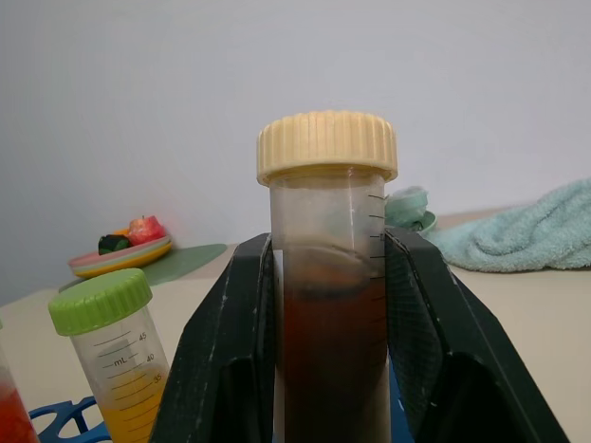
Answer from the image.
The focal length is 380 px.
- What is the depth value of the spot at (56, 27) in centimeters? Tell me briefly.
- It's about 78.3 cm away.
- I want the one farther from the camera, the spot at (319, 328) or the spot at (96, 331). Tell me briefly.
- I think the spot at (96, 331).
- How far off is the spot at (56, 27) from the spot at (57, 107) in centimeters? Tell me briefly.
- 16.7 cm or so.
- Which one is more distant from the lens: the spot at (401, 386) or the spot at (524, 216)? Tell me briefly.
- The spot at (524, 216), by depth.
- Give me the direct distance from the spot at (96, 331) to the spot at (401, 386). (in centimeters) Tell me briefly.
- About 10.1 cm apart.
